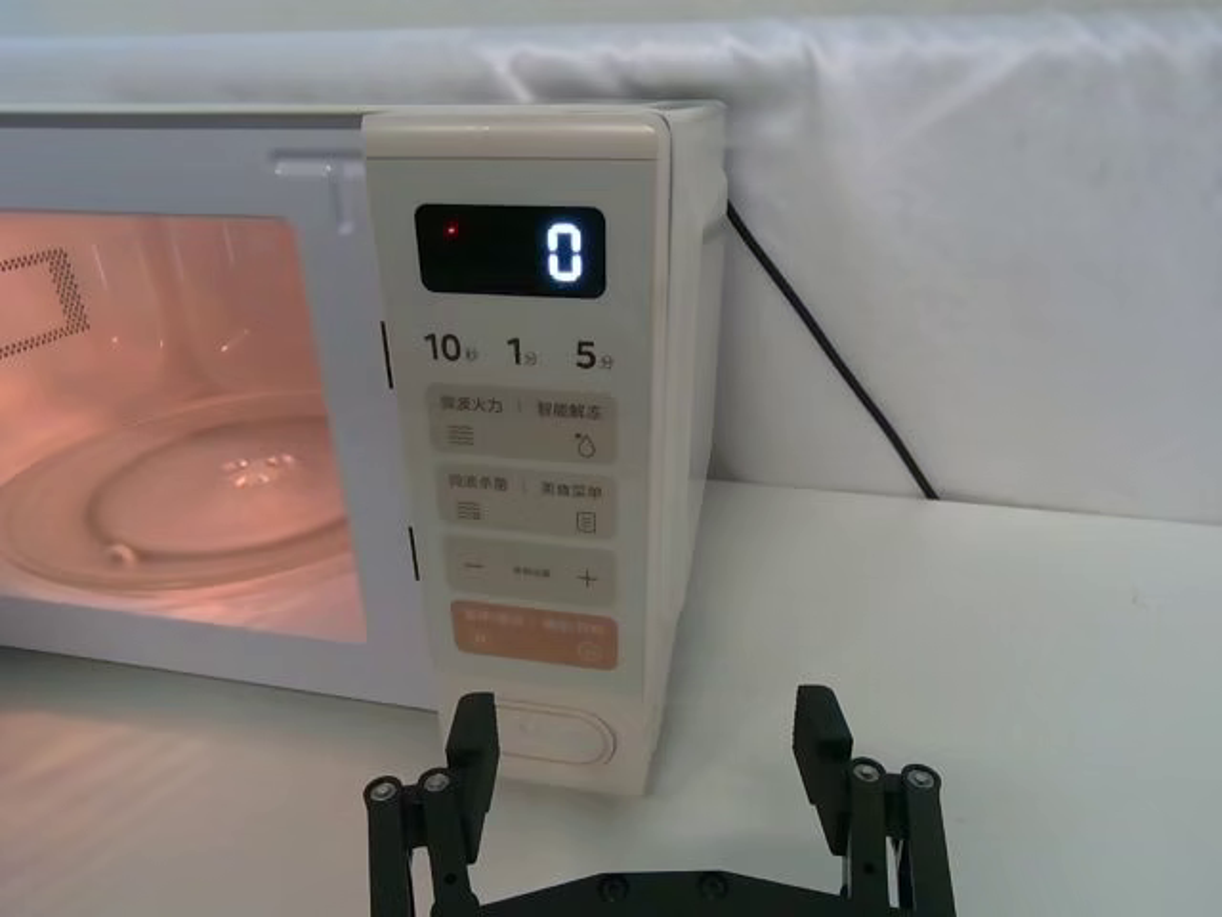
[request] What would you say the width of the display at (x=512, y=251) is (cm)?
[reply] 2.3 centimeters
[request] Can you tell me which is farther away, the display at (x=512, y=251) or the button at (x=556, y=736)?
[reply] the button
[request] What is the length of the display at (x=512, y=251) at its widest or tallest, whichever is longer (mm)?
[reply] 52 millimeters
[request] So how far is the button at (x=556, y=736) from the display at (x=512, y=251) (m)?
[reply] 0.177 meters
